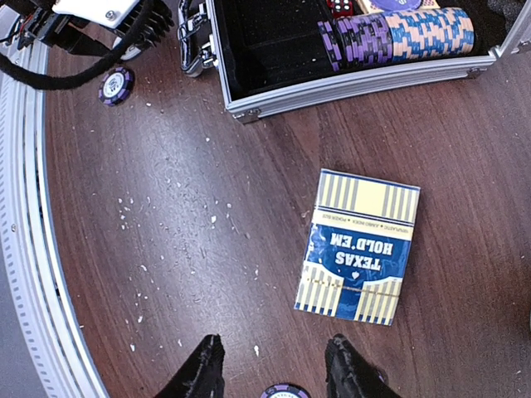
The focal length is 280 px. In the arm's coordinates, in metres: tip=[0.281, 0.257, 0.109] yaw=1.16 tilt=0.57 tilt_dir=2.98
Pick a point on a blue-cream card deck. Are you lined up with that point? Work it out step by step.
Blue-cream card deck: pixel (358, 244)
Where the gripper would land: (293, 301)
Error right in the picture ≈ 0.040 m
Error up in the picture ≈ 0.035 m
Picture right, in the arm's axes = (cos(yaw), sin(yaw)) = (cos(1.16), sin(1.16)) = (0.399, 0.917)
Picture up, in the arm's axes = (-sin(yaw), cos(yaw)) = (-0.917, 0.399)
Move = error right × picture right + error up × picture up = 0.040 × (0.399, 0.917) + 0.035 × (-0.917, 0.399) = (-0.016, 0.051) m
Goal = tip + move = (0.281, 0.257) + (-0.016, 0.051) = (0.265, 0.308) m
Length of the move = √((-0.016)² + 0.051²) = 0.053 m
Lined up (within 0.02 m)? 0.053 ≥ 0.02, so no
